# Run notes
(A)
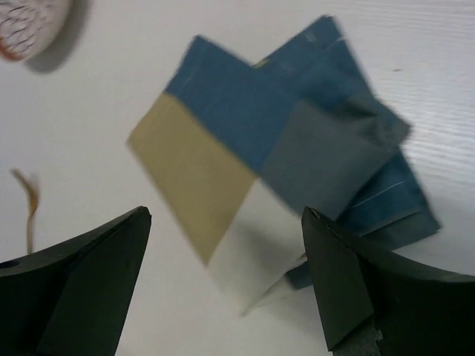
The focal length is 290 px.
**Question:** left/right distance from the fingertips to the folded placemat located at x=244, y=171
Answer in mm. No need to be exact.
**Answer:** right: 11

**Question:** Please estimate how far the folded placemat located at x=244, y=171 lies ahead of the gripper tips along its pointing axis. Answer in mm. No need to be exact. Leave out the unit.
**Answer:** 75

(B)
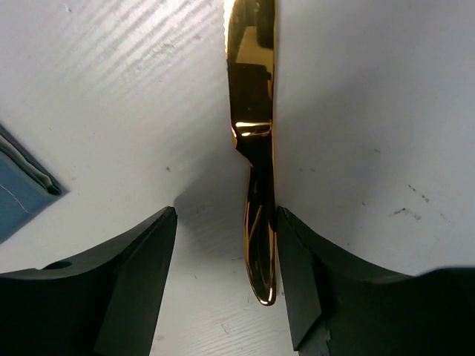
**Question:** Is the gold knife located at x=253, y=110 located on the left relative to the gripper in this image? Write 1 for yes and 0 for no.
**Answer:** 0

